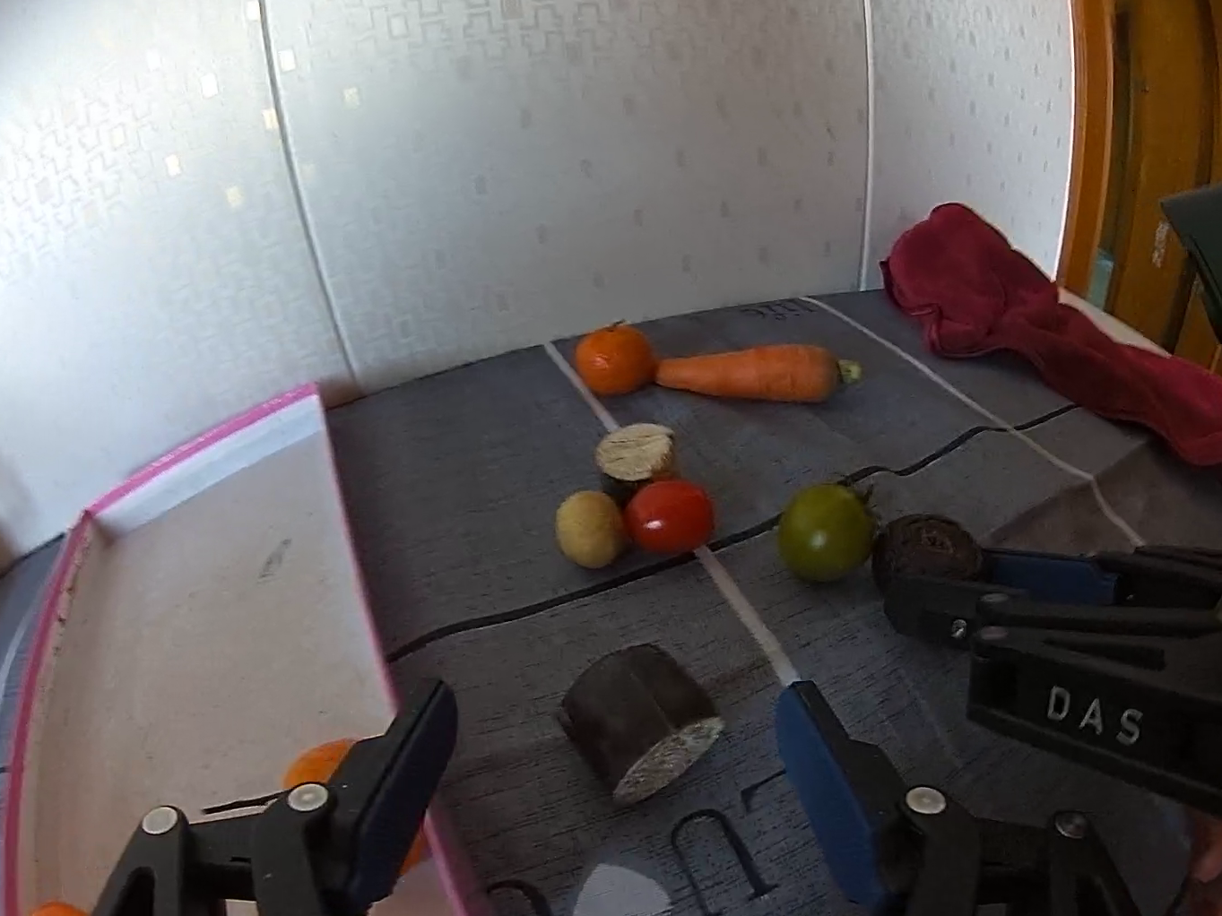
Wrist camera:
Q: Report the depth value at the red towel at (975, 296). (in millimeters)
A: Its depth is about 295 mm.
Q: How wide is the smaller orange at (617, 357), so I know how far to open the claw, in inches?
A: Just about 1.5 in.
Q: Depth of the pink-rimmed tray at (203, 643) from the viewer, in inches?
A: I'd say 7.1 in.
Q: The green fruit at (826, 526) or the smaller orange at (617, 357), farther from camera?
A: The smaller orange, by depth.
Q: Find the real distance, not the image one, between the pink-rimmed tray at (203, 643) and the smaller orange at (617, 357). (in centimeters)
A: About 23.4 cm.
